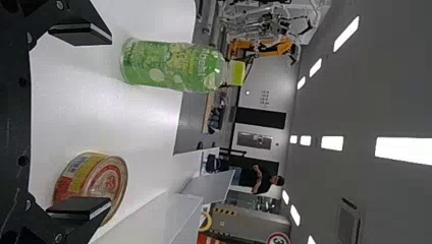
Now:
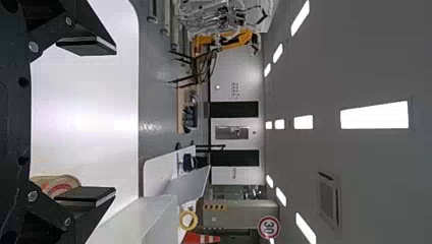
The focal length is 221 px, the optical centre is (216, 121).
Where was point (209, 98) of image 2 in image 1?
[237, 102]
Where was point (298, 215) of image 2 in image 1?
[310, 238]
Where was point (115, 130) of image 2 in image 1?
[160, 122]
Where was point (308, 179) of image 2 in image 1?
[328, 203]
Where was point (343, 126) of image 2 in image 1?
[378, 154]
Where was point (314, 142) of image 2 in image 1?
[341, 166]
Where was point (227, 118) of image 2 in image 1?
[252, 125]
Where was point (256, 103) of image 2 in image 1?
[284, 114]
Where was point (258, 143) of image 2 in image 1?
[279, 156]
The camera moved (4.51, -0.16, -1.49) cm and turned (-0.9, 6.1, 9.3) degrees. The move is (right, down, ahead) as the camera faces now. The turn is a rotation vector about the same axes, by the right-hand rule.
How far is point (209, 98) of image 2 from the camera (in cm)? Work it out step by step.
Match in image 1: (237, 102)
Lens distortion: small
Without the rotation = (237, 102) rotated by (0.9, -6.1, -9.3) degrees = (210, 97)
Parallax in x = 210 − 209 = 1 px, too small to triangulate
Depth by eye ≈ 1062.7 cm
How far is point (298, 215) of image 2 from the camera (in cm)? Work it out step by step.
Match in image 1: (310, 238)
Lens distortion: small
Without the rotation = (310, 238) rotated by (0.9, -6.1, -9.3) degrees = (299, 215)
Parallax in x = 299 − 298 = 1 px, too small to triangulate
Depth by eye ≈ 543.2 cm
